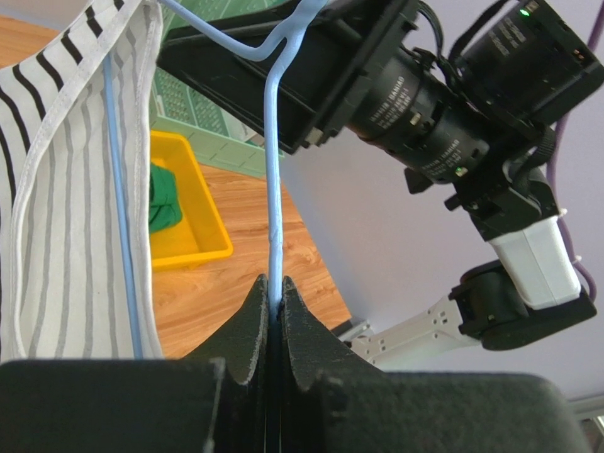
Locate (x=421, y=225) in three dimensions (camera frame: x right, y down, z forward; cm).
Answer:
(25.5, -0.2, 89.5)

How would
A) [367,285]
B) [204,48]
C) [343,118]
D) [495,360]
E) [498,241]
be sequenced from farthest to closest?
[367,285] > [495,360] > [498,241] > [343,118] > [204,48]

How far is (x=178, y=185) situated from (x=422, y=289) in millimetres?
556

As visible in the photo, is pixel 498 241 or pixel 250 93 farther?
pixel 498 241

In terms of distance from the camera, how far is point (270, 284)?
13.0cm

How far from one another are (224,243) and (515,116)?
0.516 meters

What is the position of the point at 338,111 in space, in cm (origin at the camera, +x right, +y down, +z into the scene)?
(1.9, -6.1, 22.0)

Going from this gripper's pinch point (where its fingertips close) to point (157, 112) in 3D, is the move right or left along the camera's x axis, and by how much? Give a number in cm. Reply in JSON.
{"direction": "left", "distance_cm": 24.2}

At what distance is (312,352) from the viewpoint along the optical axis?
8.0cm

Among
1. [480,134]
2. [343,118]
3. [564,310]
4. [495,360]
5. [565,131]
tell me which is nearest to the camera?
[343,118]

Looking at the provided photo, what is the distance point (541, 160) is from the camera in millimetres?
285

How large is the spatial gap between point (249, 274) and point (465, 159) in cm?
56.7

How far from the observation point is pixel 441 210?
872mm

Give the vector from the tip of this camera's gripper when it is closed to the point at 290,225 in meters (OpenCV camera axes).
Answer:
(-0.018, -0.022, 0.830)

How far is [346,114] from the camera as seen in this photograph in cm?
22.2

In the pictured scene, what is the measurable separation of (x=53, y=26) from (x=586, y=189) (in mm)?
997

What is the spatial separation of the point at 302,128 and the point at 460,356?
0.798 metres

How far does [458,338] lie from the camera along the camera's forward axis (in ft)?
1.749

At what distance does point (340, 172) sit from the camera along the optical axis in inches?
38.84

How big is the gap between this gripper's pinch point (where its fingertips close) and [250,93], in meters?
0.107

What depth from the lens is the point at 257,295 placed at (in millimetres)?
118

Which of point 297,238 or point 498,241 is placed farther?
point 297,238

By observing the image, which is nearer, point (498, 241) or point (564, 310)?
point (498, 241)

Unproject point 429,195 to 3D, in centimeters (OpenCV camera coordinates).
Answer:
(26.8, -6.6, 88.3)

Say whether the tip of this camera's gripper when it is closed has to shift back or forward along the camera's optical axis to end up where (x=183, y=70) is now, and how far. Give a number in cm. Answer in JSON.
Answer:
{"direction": "forward", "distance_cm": 4.9}

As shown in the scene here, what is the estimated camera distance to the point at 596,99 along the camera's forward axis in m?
0.727
